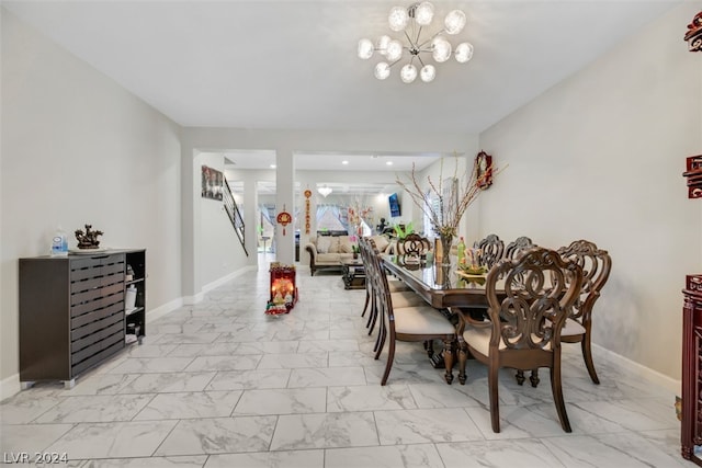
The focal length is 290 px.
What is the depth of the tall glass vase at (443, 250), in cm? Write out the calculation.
Endpoints: (444, 234), (441, 264)
Physical size ≈ 28.4 cm
Size in pixels = √((444 - 441)² + (264 - 234)²) = 30 px
Depth = focal length × physical size / size in pixels = 290 × 28.4 / 30 = 274.5 cm
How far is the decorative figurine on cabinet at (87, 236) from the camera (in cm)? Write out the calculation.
Endpoints: (74, 233), (103, 233)
Physical size ≈ 24.3 cm
Size in pixels = 103 - 74 = 29 px
Depth = focal length × physical size / size in pixels = 290 × 24.3 / 29 = 243.0 cm
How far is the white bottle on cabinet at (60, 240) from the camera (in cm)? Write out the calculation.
Endpoints: (59, 226), (59, 255)
Physical size ≈ 21.3 cm
Size in pixels = 255 - 226 = 29 px
Depth = focal length × physical size / size in pixels = 290 × 21.3 / 29 = 213.0 cm
